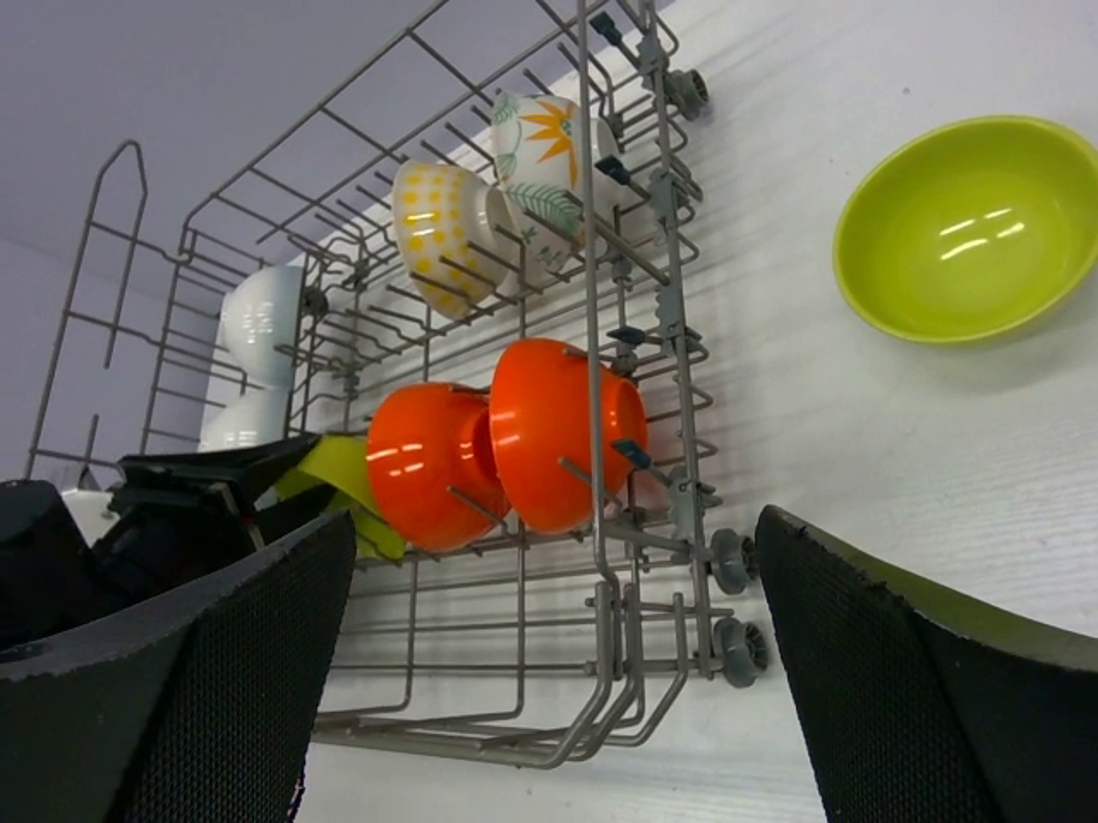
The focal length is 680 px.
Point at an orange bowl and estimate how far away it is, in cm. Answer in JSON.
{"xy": [429, 441], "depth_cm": 39.2}
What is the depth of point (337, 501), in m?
0.463
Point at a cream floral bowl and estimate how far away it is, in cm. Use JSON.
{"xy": [448, 210], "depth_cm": 46.1}
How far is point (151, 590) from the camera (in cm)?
36.0
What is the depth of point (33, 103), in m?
0.648
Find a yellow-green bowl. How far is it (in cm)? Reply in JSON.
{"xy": [963, 239], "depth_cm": 33.3}
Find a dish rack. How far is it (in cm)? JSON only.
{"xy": [604, 583], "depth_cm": 25.5}
